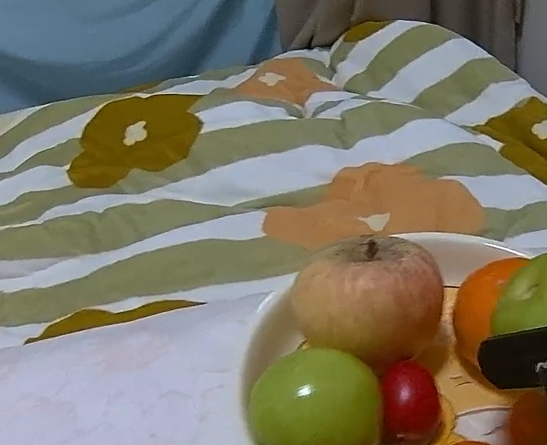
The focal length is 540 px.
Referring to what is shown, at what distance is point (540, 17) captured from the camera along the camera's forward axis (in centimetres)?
116.7

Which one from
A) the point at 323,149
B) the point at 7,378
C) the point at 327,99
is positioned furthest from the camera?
the point at 327,99

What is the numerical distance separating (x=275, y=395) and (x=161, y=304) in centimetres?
42.5

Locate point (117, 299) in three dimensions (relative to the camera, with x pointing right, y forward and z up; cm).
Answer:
(-19.4, 64.0, -8.8)

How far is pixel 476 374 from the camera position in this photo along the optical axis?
0.251 meters

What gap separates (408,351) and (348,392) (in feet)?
0.148

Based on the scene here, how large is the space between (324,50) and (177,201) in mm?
664

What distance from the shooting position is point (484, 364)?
0.544 feet

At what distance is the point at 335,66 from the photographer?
116.9 cm

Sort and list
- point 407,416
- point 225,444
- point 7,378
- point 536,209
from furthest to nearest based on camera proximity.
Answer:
point 536,209, point 7,378, point 225,444, point 407,416

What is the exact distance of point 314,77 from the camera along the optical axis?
3.704 feet

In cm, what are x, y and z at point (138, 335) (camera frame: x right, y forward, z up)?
(-8.6, 32.3, -6.7)

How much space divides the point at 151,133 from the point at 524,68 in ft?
3.269

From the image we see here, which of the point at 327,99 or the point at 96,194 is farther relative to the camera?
the point at 327,99

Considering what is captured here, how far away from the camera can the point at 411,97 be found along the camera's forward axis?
0.996 meters

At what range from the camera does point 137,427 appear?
26.2 centimetres

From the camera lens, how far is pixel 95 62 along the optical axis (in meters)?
1.377

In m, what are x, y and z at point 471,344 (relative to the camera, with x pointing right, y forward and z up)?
(0.094, 0.238, -0.056)

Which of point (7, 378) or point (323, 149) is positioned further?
point (323, 149)

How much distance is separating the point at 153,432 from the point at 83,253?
51.7 cm

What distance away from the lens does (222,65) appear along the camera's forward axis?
4.766 feet

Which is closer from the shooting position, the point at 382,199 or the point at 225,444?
the point at 225,444

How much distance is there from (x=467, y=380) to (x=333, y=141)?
0.597 m
